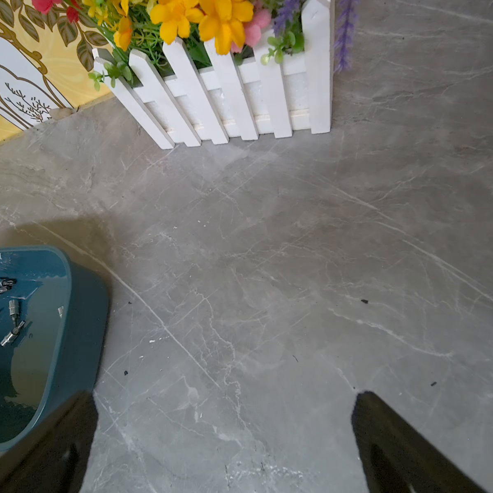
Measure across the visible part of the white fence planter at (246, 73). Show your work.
Actual span ≈ 20.3 cm
Edges: (110, 89), (331, 64)
Span in the image = √((331 - 110)² + (89 - 64)²) = 222 px
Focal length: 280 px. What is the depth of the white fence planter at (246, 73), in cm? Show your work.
Distance from the camera = focal length · actual span / span in the image = 280 · 20.3 / 222 = 25.6 cm
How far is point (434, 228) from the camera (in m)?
0.226
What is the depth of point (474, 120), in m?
0.240
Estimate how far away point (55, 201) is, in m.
0.403
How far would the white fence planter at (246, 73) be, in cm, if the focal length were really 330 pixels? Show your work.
Distance from the camera = focal length · actual span / span in the image = 330 · 20.3 / 222 = 30.2 cm
